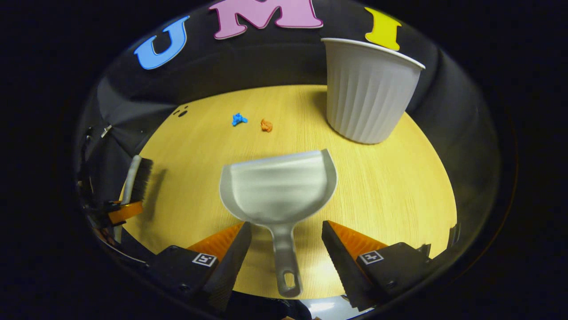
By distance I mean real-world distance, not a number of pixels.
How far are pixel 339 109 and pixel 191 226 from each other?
1.313 ft

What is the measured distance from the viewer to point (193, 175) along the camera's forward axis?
11.03 inches

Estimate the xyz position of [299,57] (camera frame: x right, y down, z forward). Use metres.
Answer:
(0.058, -0.453, 0.386)

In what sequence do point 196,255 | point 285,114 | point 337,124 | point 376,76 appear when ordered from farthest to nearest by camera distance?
point 285,114 > point 337,124 > point 376,76 > point 196,255

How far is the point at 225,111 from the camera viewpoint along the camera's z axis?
0.433 metres

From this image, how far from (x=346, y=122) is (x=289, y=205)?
21.4 cm

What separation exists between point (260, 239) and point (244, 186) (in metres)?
0.110

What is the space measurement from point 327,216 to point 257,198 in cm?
12.0

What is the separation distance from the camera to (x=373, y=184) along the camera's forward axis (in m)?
0.223

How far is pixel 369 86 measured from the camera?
0.166 m

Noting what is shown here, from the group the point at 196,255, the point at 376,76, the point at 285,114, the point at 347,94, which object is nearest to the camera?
the point at 196,255

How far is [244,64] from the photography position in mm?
408

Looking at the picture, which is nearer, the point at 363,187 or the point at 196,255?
the point at 196,255

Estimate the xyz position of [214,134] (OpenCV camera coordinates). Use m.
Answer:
(-0.201, -0.096, 0.362)

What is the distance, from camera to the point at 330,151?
28.3 centimetres

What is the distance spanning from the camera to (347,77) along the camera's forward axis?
0.182 meters

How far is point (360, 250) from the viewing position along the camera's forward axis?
76mm

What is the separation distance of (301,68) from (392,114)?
423mm

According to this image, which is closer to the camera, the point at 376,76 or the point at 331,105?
the point at 376,76

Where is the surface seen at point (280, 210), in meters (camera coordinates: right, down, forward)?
(-0.006, 0.085, 0.214)

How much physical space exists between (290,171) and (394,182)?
214 mm

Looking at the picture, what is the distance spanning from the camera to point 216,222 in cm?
21.5
